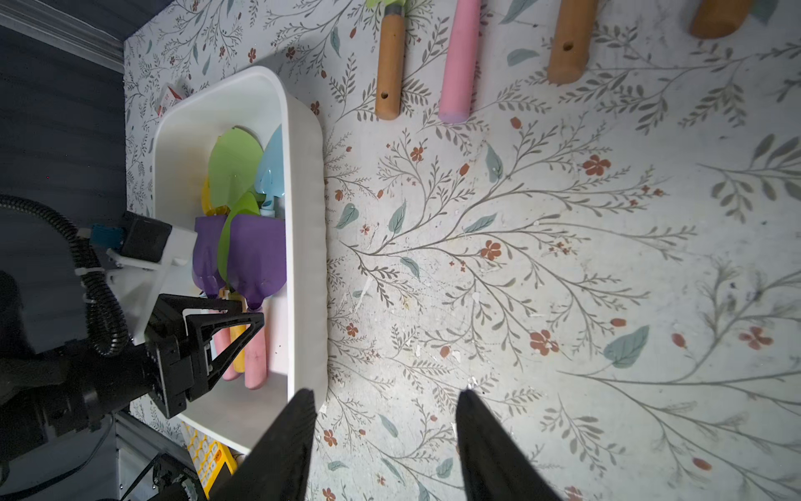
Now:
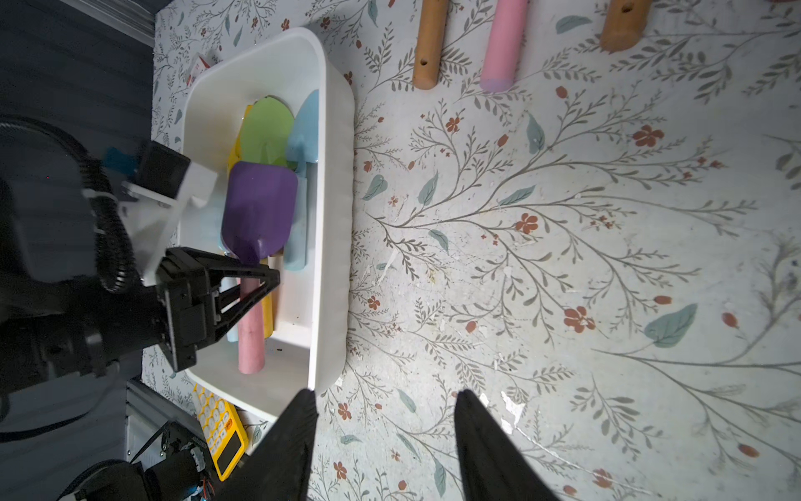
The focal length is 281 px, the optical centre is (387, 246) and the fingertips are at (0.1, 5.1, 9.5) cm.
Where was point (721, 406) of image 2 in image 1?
[676, 423]
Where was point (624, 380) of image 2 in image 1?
[588, 400]
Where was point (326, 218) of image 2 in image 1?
[296, 252]
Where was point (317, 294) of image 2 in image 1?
[292, 325]
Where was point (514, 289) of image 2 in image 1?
[483, 314]
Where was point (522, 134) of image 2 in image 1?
[482, 163]
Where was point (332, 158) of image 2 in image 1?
[300, 193]
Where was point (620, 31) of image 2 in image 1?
[563, 67]
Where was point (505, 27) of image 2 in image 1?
[458, 62]
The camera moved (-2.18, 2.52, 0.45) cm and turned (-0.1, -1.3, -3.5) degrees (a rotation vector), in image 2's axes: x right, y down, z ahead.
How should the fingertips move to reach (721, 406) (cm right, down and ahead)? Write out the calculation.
Match in image 1: (676, 423)
Lens distortion: small
With the camera's turn undone = (676, 423) rotated by (0.1, 1.3, 3.5) degrees = (677, 444)
Disparity in x = 677 - 721 = -44 px
Pixels from centre = 677 - 387 = 290 px
Depth = (focal length × move right - pixels from centre × move ahead) / disparity = (281 × (-2.18) - 290 × 0.45) / (-44) = (-612.58 - 130.5) / (-44) = -743.08 / (-44) = 16.9 cm
Right of the camera ≈ 20.1 cm
Down from the camera ≈ 9.0 cm
Offset = (right, down, depth) - fingertips = (20.1, 9.0, 16.9) - (0.1, 5.1, 9.5) = (20.0, 3.9, 7.4) cm
Between the fingers? no
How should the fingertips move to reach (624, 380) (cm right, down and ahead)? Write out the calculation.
Match in image 1: (588, 400)
Lens distortion: small
With the camera's turn undone = (588, 400) rotated by (0.1, 1.3, 3.5) degrees = (588, 414)
Disparity in x = 588 - 624 = -36 px
Pixels from centre = 588 - 387 = 201 px
Depth = (focal length × move right - pixels from centre × move ahead) / disparity = (281 × (-2.18) - 201 × 0.45) / (-36) = (-612.58 - 90.45) / (-36) = -703.03 / (-36) = 19.5 cm
Right of the camera ≈ 16.4 cm
Down from the camera ≈ 8.8 cm
Offset = (right, down, depth) - fingertips = (16.4, 8.8, 19.5) - (0.1, 5.1, 9.5) = (16.3, 3.7, 10.0) cm
Between the fingers? no
